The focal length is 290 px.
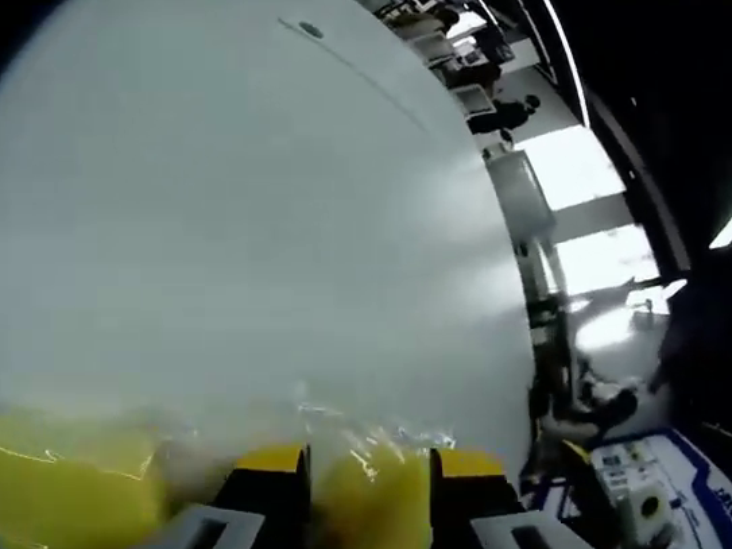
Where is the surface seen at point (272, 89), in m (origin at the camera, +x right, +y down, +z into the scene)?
(-0.071, -0.147, 0.180)

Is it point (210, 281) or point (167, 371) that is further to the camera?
point (210, 281)

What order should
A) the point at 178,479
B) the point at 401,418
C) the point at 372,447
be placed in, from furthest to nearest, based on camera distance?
the point at 401,418 > the point at 372,447 > the point at 178,479

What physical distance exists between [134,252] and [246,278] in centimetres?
5.6

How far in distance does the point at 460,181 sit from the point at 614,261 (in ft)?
15.16

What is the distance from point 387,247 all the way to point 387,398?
114 millimetres

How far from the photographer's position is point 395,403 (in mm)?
177

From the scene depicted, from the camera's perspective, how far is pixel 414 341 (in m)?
0.21

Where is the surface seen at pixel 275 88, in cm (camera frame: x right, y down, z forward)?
(-7.1, -15.1, 18.4)

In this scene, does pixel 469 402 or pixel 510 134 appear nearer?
pixel 469 402

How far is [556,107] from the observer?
157.28 inches

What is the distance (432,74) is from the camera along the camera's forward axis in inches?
30.79

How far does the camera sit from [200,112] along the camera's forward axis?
128 millimetres

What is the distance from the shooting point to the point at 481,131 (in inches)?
117.63

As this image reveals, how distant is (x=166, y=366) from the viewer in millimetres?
87

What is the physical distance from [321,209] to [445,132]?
0.48m

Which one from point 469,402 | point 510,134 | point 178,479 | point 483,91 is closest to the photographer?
point 178,479

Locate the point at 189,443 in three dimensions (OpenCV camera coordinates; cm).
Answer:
(-7.0, 6.2, 8.1)

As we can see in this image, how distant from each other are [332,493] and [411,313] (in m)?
0.15

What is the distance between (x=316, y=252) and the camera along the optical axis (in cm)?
16.7

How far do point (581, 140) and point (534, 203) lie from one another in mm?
4441

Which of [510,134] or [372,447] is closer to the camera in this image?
[372,447]

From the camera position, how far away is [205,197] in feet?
0.40
